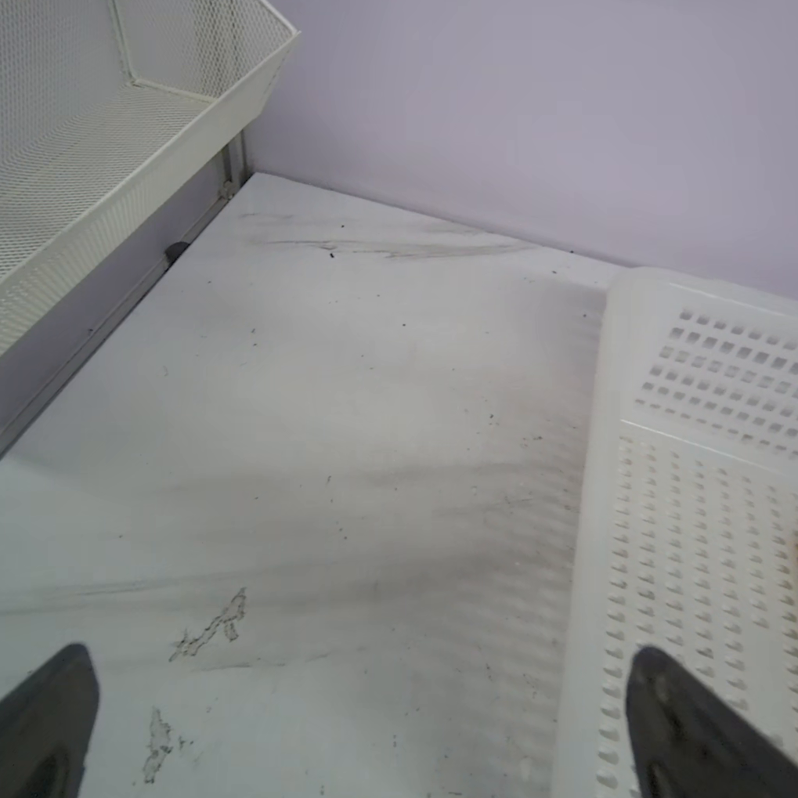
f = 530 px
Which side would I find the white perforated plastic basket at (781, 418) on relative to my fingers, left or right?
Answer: Right
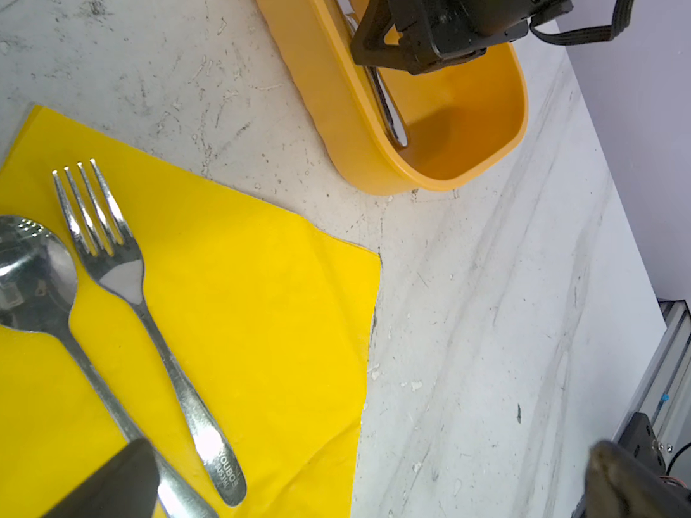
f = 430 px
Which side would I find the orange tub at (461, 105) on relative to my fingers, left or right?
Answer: Right
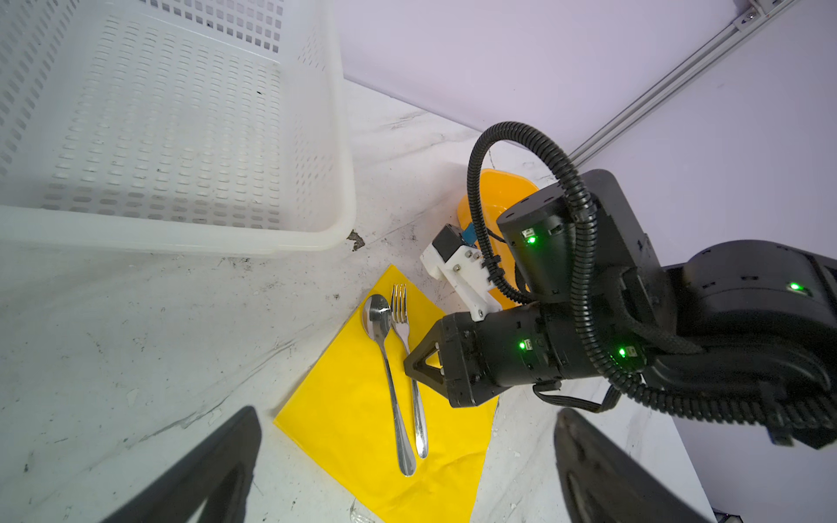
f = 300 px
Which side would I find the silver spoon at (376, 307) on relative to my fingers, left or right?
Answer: Left
